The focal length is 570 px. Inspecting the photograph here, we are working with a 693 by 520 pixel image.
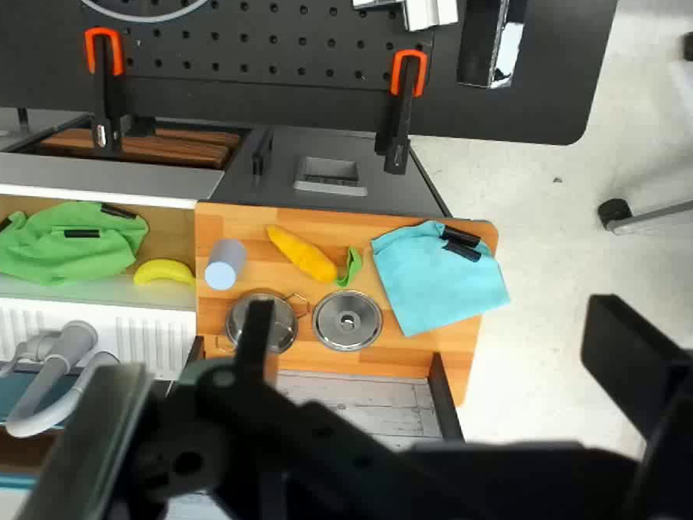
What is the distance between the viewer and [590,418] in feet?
5.023

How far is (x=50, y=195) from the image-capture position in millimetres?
736

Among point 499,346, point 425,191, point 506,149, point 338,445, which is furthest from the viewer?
point 499,346

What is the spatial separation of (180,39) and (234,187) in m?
0.326

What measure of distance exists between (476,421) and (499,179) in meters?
0.685

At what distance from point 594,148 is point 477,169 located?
0.252 meters

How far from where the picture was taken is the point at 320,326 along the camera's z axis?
0.790 metres

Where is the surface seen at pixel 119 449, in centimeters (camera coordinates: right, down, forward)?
(-3.5, 2.9, 8.8)

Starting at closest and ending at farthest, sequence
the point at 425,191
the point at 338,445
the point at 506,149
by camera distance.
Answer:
the point at 338,445 → the point at 425,191 → the point at 506,149

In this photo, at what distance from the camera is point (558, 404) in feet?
4.971

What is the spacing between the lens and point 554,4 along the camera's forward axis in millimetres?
489

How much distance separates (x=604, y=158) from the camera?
1248 millimetres

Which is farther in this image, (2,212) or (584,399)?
(584,399)

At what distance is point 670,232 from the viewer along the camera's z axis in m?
1.314

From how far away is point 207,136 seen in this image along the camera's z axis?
1118 millimetres

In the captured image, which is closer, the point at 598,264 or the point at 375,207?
the point at 375,207

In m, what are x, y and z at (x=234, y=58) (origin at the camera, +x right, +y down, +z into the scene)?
(-0.100, -0.179, 0.502)

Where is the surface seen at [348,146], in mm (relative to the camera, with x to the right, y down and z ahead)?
(3, -225, 1129)

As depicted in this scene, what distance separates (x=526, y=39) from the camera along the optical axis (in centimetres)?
50.0

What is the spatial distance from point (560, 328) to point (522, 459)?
1.420 m

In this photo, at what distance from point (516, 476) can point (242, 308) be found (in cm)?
70.7

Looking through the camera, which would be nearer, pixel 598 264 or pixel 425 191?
pixel 425 191

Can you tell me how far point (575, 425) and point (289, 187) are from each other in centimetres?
114.4
